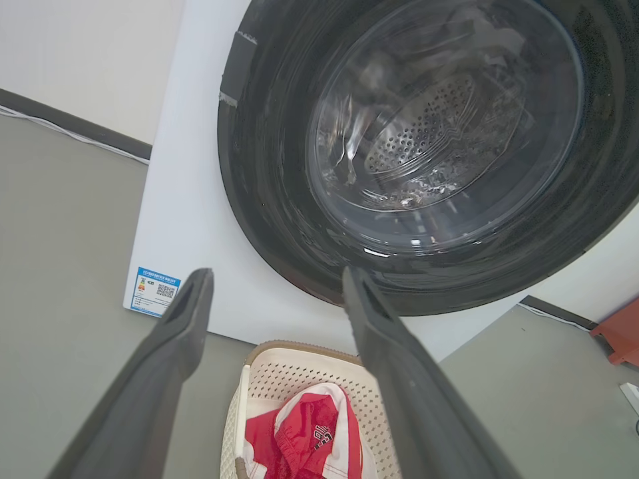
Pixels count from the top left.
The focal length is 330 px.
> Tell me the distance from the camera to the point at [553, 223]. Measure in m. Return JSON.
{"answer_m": 0.470}
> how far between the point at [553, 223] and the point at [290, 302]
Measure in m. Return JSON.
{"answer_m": 0.402}
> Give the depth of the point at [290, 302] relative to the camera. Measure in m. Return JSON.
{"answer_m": 0.564}
